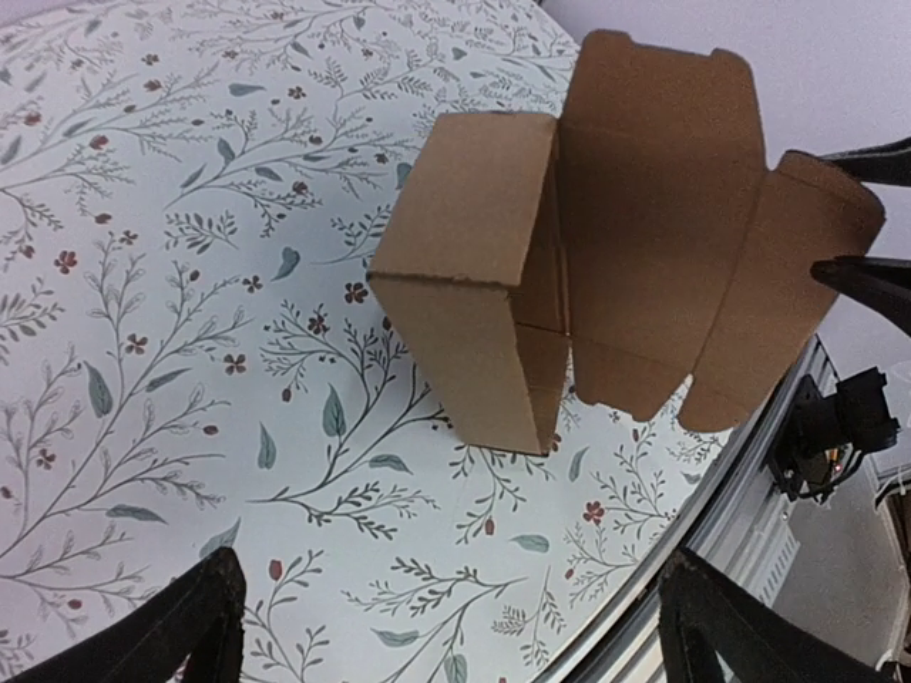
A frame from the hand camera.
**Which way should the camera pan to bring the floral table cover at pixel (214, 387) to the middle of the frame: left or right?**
Left

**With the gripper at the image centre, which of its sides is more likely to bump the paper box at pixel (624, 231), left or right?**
Right

